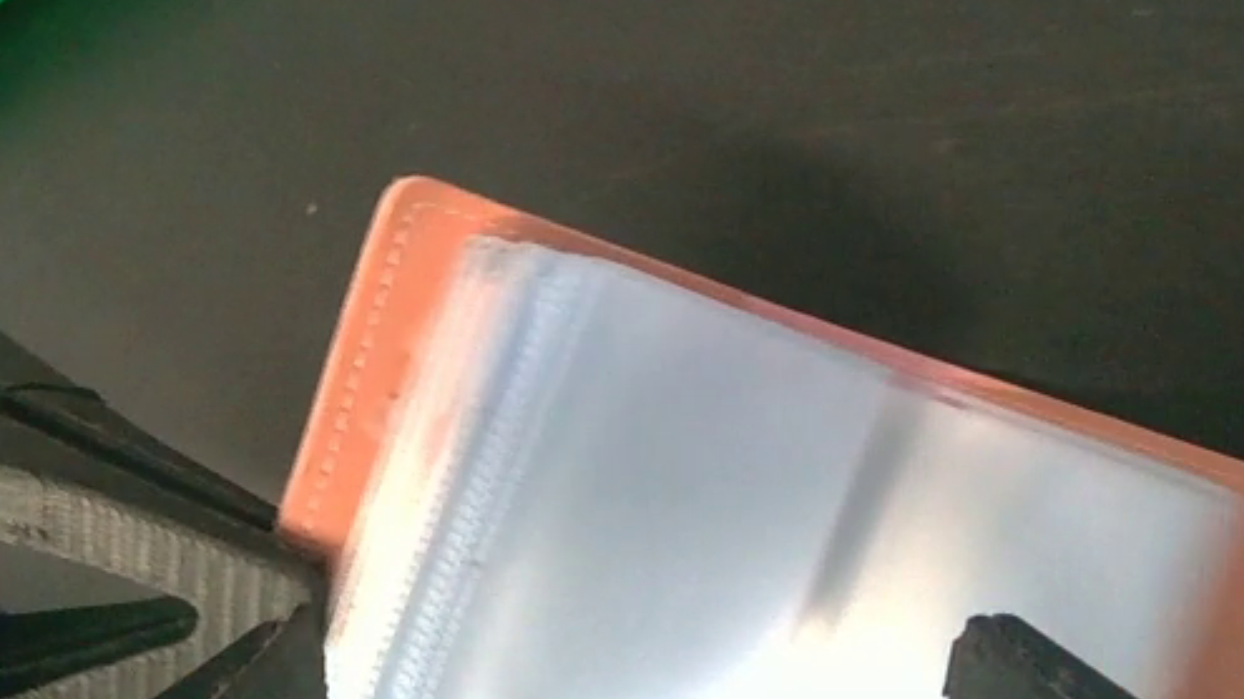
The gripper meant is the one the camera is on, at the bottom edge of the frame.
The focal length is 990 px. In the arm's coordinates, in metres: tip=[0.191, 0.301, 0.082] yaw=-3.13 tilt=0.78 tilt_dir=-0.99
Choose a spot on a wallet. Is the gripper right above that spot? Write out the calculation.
Wallet: at (662, 536)
Where the gripper would land: (794, 623)
Gap right in the image ≈ -0.014 m
Gap up in the image ≈ 0.011 m
Image right, in the arm's axes = (cos(yaw), sin(yaw)) = (cos(-3.13), sin(-3.13)) = (-1.000, -0.012)
Image up, in the arm's axes = (-sin(yaw), cos(yaw)) = (0.012, -1.000)
Move = gap right · image right + gap up · image up = -0.014 · (-1.000, -0.012) + 0.011 · (0.012, -1.000) = (0.014, -0.011) m
Goal = tip + move = (0.191, 0.301) + (0.014, -0.011) = (0.205, 0.290) m
Length of the move = √(0.014² + (-0.011)²) = 0.018 m
Lined up (within 0.02 m)? 0.018 < 0.02, so yes
